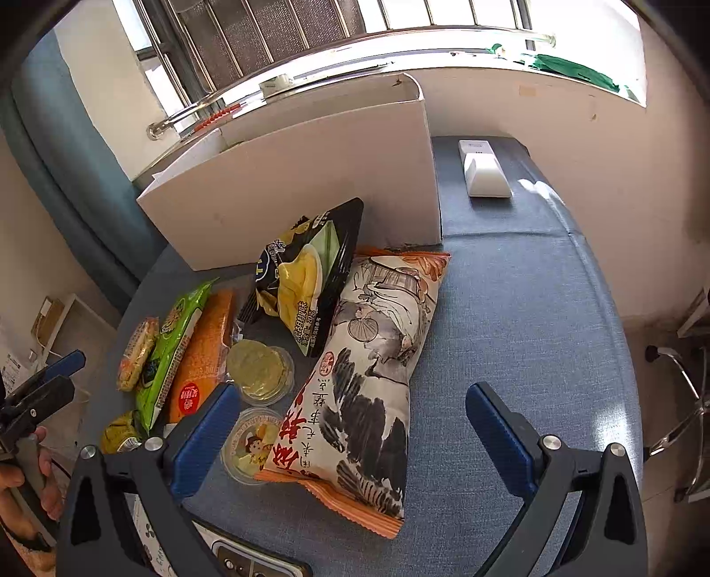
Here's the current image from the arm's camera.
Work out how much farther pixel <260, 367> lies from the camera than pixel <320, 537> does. Approx. 6.1 cm
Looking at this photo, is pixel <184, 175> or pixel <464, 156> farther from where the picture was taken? Pixel <464, 156>
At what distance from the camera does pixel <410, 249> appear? Approx. 22.0 cm
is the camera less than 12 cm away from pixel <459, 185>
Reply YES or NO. NO
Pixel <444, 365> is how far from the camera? Approx. 15.6 cm
